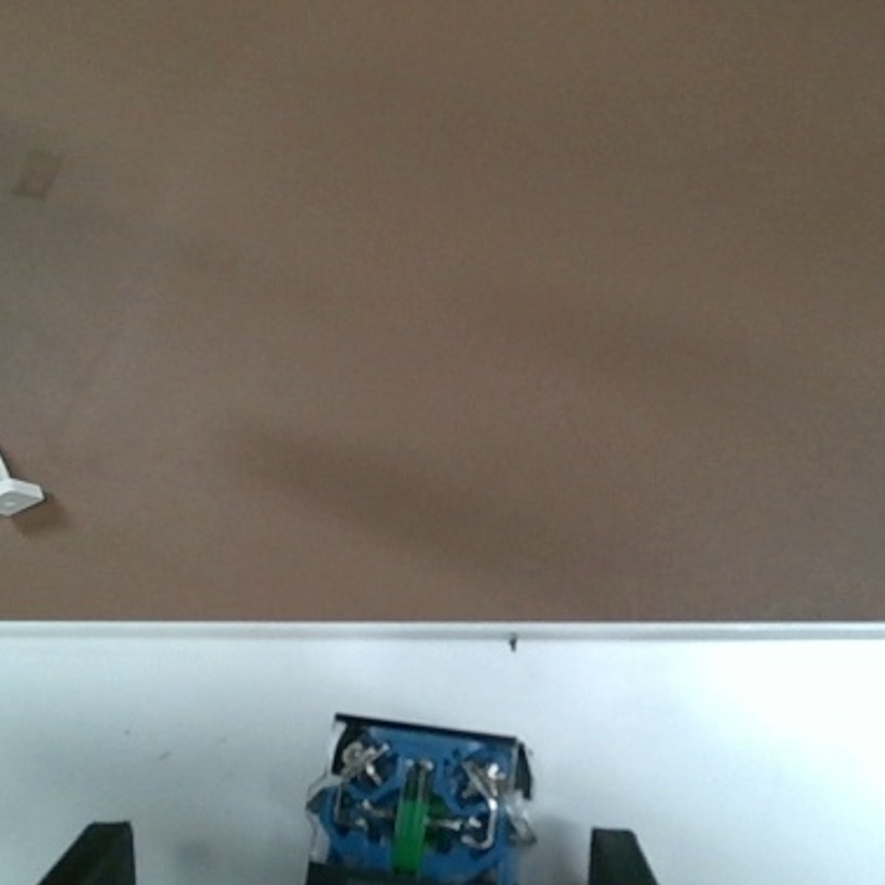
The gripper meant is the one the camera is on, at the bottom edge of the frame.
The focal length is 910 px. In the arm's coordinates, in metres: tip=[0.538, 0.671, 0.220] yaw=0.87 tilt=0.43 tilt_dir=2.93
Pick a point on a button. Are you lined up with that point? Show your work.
Button: at (356, 872)
Spot straight below the gripper: (369, 857)
Error right in the image ~ 0.001 m
Error up in the image ~ -0.002 m
Image right, in the arm's axes = (cos(yaw), sin(yaw)) = (cos(0.87), sin(0.87)) = (0.645, 0.764)
Image up, in the arm's axes = (-sin(yaw), cos(yaw)) = (-0.764, 0.645)
Move = error right * image right + error up * image up = 0.001 * (0.645, 0.764) + (-0.002) * (-0.764, 0.645) = (0.002, -0.001) m
New position = tip + move = (0.538, 0.671) + (0.002, -0.001) = (0.540, 0.670) m
Length of the move = sqrt(0.002**2 + (-0.001)**2) = 0.002 m
Lined up (within 0.02 m)? 0.002 < 0.02, so yes
